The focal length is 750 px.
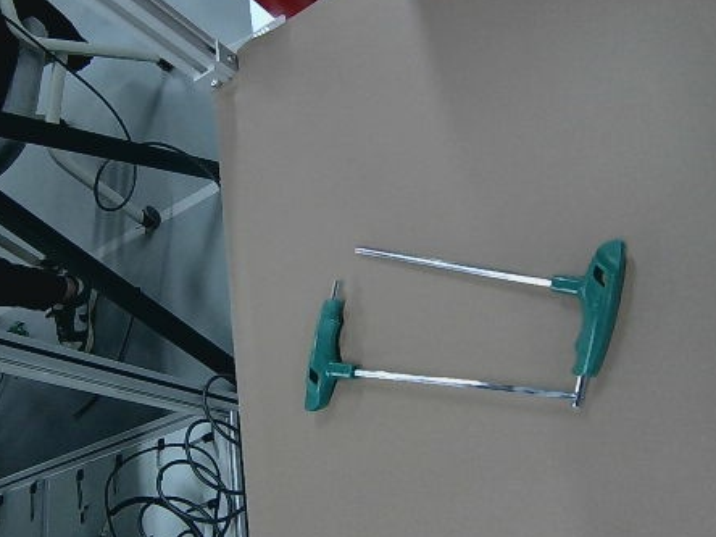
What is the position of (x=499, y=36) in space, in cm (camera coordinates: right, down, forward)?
(10.6, -17.4, 56.7)

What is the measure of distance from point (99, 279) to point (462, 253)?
0.996 metres

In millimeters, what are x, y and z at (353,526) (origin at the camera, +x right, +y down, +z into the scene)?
(-3, 173, 505)

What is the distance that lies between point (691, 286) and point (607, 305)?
47 millimetres

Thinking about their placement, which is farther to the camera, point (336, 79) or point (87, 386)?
point (87, 386)

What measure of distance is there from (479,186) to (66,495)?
1408mm

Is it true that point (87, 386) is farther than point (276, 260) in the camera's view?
Yes

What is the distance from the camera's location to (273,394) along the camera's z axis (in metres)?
0.578

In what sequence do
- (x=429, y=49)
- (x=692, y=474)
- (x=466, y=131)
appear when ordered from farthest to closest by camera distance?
(x=429, y=49) > (x=466, y=131) > (x=692, y=474)

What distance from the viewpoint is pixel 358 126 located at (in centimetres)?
61.8

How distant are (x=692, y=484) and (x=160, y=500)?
1.190 meters

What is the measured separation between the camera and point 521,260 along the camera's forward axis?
49.9 centimetres

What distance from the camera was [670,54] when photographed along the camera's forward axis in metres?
0.487

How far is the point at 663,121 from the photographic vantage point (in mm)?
475

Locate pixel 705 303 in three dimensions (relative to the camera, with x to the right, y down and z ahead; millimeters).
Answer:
(194, 20, 428)

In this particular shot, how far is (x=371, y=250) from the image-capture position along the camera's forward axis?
1.865ft

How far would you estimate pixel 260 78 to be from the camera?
0.707 m

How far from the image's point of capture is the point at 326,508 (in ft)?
1.706

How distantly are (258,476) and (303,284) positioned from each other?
5.94 inches

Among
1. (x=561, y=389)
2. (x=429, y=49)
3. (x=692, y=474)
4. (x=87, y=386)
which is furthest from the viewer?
(x=87, y=386)

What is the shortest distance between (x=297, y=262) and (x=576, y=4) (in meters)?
0.282

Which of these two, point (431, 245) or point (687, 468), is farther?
point (431, 245)

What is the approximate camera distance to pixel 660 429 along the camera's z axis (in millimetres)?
421
